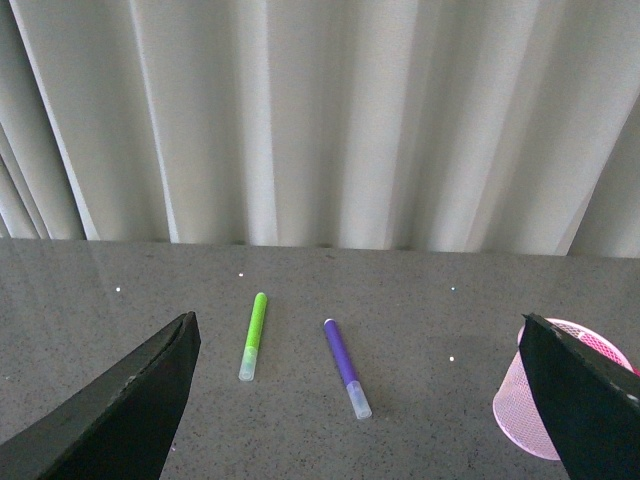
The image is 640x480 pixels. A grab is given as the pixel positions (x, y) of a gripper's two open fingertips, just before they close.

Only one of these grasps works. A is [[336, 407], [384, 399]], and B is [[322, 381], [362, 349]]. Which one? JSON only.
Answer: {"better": "B", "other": "off_balance"}

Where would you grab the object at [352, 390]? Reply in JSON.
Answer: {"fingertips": [[326, 366], [361, 360]]}

